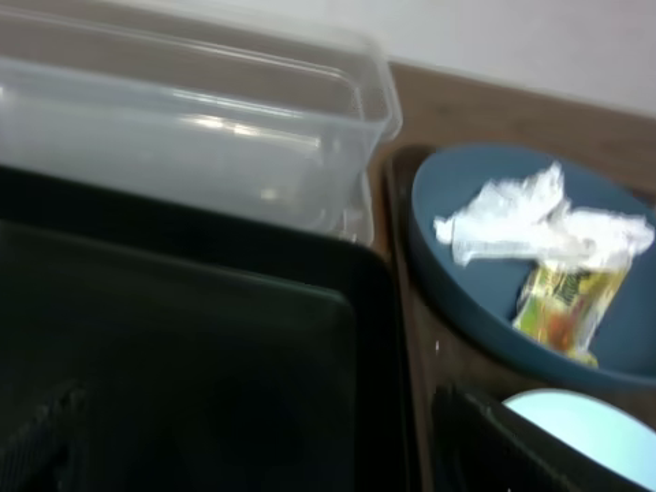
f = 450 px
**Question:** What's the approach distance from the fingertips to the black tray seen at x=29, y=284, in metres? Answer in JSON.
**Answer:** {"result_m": 0.147}

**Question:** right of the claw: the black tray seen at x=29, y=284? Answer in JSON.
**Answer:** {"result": false}

